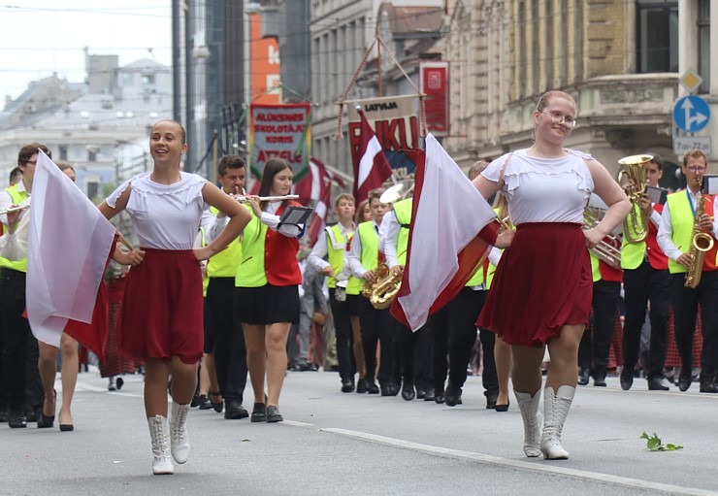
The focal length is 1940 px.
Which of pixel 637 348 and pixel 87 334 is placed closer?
pixel 87 334

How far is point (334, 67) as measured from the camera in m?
79.1

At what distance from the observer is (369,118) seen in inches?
1347

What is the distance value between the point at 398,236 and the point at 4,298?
4156mm

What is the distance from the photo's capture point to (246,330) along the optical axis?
1473cm

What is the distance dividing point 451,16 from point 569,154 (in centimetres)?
4794

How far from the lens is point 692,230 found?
1714cm

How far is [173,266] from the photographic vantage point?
34.5ft

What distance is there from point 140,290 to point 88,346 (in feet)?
2.24

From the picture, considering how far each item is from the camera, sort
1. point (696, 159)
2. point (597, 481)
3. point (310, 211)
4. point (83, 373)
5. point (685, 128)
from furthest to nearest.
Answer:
point (83, 373), point (685, 128), point (696, 159), point (310, 211), point (597, 481)

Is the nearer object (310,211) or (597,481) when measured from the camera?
(597,481)

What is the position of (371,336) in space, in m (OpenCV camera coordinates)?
(0.12, 0.86, 18.89)

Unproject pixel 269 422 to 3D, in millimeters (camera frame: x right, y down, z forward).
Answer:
(-662, 1288, 14320)

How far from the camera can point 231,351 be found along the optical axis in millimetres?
15602

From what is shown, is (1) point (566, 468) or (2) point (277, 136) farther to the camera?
(2) point (277, 136)

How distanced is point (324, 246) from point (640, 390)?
14.2ft

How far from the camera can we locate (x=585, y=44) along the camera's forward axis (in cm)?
4459

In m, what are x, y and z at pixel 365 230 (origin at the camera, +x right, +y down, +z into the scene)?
(0.06, -0.17, 18.97)

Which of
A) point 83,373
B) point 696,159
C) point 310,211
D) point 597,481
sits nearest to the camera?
point 597,481

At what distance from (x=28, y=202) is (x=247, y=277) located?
175 centimetres

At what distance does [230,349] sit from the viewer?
15.9 meters

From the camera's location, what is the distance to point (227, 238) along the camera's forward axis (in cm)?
1066

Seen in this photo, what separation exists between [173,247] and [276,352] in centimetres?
393
